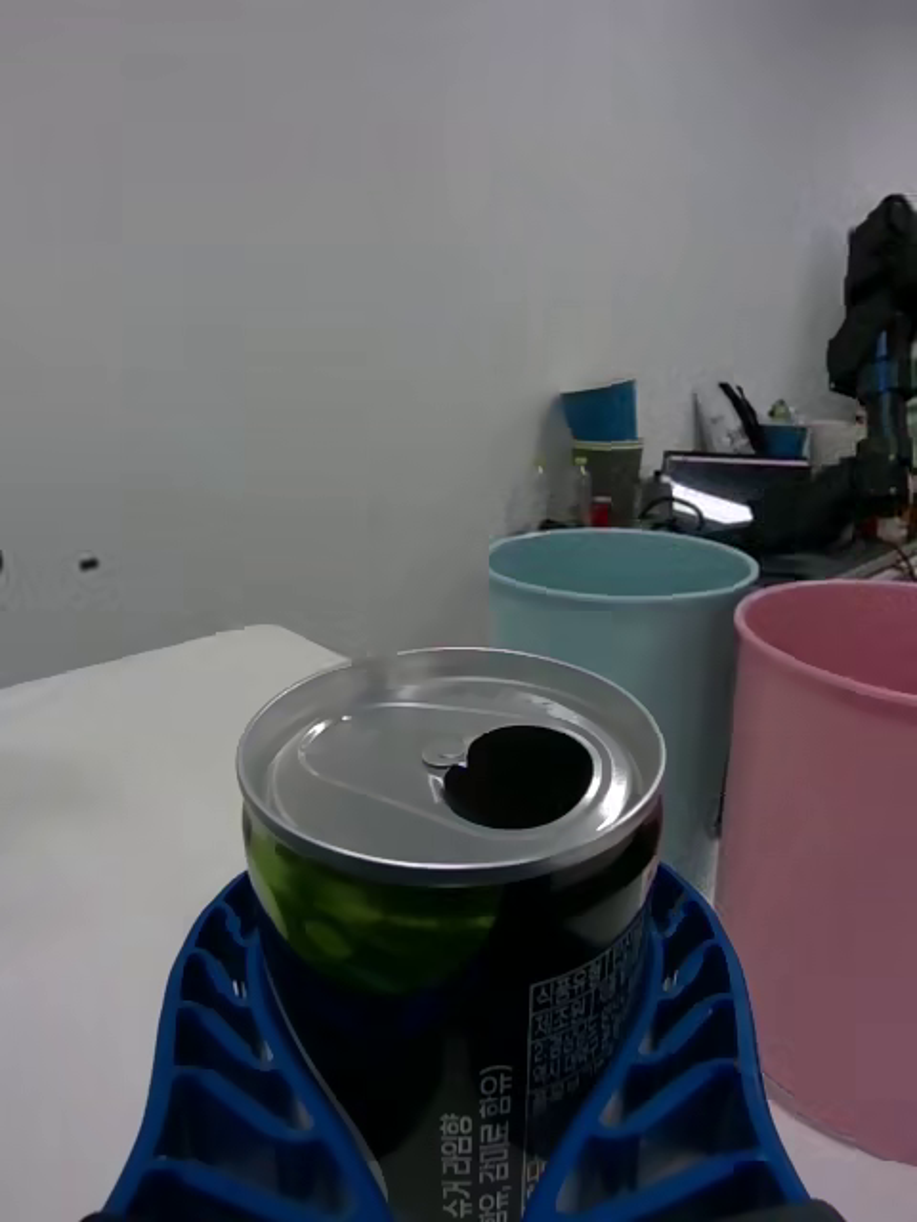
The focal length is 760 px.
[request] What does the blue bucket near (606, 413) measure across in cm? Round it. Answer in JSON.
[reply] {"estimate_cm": 19}
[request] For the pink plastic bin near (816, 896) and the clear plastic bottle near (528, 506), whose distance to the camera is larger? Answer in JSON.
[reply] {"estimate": "clear plastic bottle"}
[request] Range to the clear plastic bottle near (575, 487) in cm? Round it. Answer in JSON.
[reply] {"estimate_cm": 203}
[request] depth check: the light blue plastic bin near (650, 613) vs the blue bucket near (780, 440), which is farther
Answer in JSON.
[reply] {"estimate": "blue bucket"}
